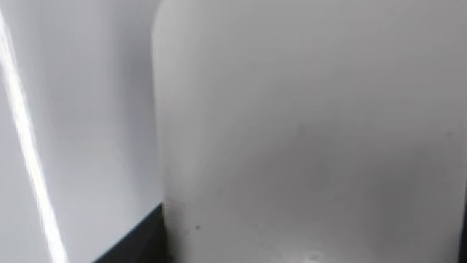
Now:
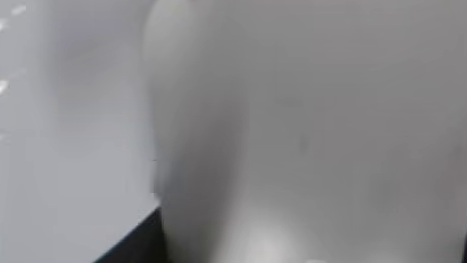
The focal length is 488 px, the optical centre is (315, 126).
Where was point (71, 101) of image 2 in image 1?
out of view
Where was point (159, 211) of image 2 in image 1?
on the gripper
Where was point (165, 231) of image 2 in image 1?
on the gripper
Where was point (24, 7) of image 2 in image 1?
out of view
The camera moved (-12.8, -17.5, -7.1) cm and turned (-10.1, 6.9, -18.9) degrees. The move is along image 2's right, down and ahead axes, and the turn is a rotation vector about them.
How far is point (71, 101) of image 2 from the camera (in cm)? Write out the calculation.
Match in image 1: out of view, so can't triangulate
Depth by eye ≈ 12.7 cm
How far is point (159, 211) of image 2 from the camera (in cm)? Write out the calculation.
Match in image 1: it moves with the camera, so can't triangulate
Depth by eye ≈ 10.8 cm
